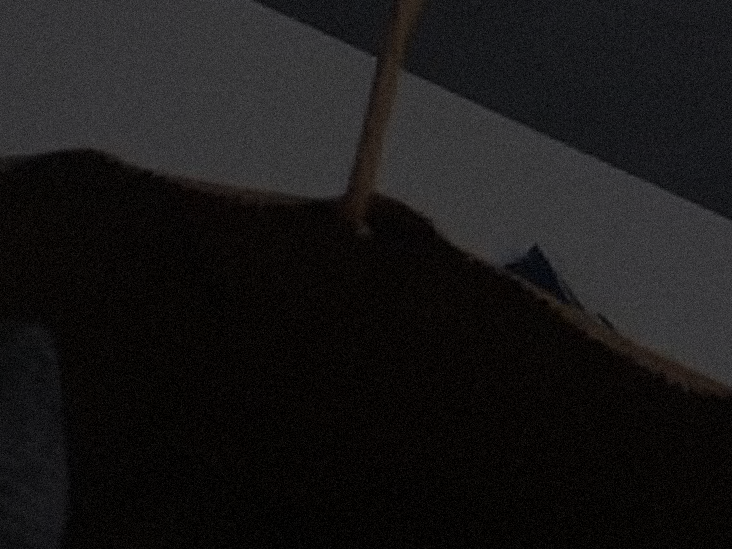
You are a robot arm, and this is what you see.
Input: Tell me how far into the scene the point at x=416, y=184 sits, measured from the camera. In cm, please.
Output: 55.5 cm
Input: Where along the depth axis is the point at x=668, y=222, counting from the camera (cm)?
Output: 55.0 cm
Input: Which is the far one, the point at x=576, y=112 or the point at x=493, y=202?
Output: the point at x=576, y=112
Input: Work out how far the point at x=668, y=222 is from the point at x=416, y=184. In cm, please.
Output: 11.2 cm
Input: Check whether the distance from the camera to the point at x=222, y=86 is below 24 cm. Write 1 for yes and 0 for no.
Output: 0
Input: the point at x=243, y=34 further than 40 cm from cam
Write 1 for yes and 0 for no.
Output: 1
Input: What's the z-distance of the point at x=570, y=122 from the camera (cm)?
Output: 93.6 cm
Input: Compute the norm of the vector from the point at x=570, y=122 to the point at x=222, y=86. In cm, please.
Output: 41.6 cm
